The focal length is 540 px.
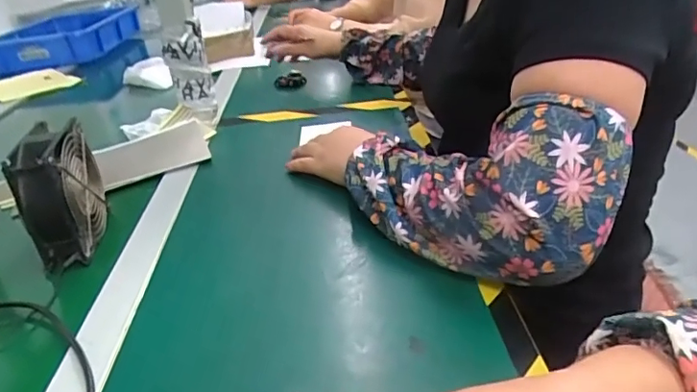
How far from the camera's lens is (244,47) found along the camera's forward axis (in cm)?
130.9

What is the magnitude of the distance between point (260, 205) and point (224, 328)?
189 mm

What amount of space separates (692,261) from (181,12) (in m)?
1.63

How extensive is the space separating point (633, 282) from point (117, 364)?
56.3 centimetres

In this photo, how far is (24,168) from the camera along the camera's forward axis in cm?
51.1

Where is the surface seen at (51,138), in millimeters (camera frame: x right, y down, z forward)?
(-299, -57, 540)

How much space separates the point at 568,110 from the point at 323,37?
636mm

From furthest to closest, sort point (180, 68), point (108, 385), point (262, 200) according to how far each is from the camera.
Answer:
point (180, 68) > point (262, 200) > point (108, 385)

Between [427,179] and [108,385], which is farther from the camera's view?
[427,179]

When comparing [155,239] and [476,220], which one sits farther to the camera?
[155,239]

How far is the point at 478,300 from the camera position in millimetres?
430

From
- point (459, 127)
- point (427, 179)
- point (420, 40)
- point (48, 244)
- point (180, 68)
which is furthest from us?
point (420, 40)

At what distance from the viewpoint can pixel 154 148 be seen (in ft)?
2.52

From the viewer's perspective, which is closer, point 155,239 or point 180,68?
point 155,239

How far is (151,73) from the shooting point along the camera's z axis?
116.0 cm

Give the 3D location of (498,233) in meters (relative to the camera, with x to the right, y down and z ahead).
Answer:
(0.114, 0.029, 0.410)

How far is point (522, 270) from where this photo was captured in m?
0.41

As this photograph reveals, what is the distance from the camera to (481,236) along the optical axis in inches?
16.58

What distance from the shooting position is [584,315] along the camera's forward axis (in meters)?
0.62

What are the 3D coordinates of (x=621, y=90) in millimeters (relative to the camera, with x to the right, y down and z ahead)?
(219, -84, 436)

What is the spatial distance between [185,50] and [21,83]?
0.76m

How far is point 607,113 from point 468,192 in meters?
0.12

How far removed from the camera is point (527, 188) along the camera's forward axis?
1.297 ft
